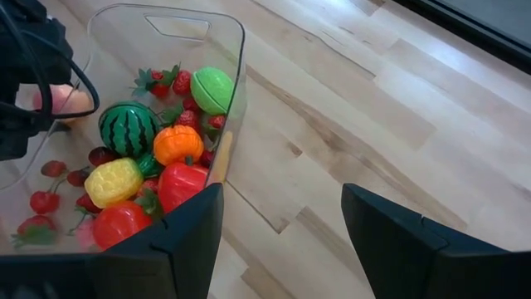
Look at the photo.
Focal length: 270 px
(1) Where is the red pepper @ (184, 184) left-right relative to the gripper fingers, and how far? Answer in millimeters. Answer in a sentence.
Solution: To line the gripper up with the red pepper @ (184, 184), it needs to move 86 millimeters left.
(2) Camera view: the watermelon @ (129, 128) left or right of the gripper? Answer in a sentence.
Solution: To reach the watermelon @ (129, 128), the hand has to go left.
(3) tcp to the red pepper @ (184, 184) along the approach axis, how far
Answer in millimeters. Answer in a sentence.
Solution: The gripper's remaining advance to be level with the red pepper @ (184, 184) is 131 millimeters.
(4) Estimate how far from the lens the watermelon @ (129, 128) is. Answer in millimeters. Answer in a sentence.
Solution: In camera coordinates, the watermelon @ (129, 128) has a depth of 282 millimeters.
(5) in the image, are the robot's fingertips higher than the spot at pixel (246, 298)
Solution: Yes.
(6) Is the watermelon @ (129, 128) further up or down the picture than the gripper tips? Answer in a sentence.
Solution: The watermelon @ (129, 128) is further up in the picture.
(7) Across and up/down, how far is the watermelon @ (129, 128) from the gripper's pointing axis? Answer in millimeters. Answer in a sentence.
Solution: In the gripper frame, pointing the fingers straight at the watermelon @ (129, 128) calls for a shift of 153 millimeters left and 25 millimeters down.
